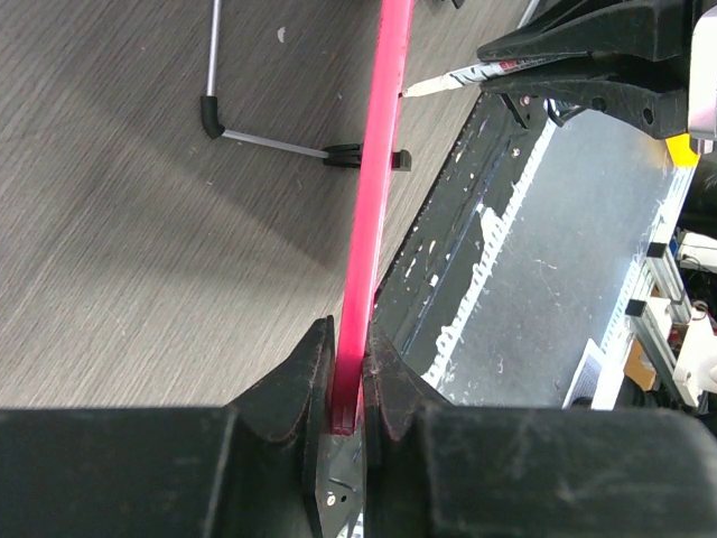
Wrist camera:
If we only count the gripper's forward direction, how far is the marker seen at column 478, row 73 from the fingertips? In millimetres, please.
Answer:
about 190 millimetres
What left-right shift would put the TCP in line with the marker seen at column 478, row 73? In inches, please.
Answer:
right: 3.1 inches
